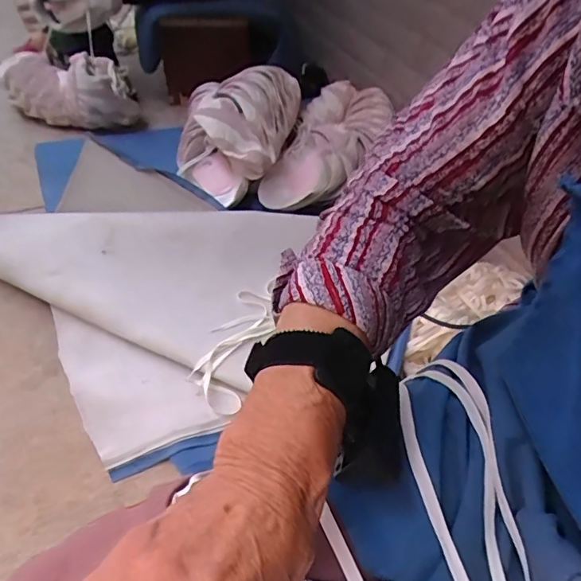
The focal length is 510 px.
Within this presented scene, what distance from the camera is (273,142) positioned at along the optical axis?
1140mm

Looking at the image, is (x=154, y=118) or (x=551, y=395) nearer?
(x=551, y=395)

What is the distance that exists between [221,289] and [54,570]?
0.642m

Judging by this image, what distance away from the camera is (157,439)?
2.399 ft

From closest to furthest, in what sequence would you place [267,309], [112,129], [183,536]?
[183,536] < [267,309] < [112,129]

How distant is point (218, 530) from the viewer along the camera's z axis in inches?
7.81

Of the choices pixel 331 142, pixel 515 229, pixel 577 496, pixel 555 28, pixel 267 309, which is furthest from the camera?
pixel 331 142

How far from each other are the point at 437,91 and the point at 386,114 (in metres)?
0.996

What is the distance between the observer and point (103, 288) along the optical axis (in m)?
0.914

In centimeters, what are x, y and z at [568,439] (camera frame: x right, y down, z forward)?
(14.5, 7.8, 26.6)

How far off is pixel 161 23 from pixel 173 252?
726mm

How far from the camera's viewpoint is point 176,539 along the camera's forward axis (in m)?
0.194

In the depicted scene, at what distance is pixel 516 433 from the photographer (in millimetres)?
328

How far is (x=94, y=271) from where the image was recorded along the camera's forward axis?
91.3 centimetres

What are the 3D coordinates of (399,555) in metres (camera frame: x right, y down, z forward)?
(0.066, 0.159, 0.306)

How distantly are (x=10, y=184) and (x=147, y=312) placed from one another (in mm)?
575

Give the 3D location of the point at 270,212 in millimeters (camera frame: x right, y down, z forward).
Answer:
(-41, -157, 1033)

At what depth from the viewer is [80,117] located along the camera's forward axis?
1465 millimetres

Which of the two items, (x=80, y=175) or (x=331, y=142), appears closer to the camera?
(x=80, y=175)

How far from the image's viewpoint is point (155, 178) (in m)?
1.046

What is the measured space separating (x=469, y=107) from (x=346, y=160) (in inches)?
35.49

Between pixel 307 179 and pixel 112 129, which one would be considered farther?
pixel 112 129

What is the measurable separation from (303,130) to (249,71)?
0.184 m
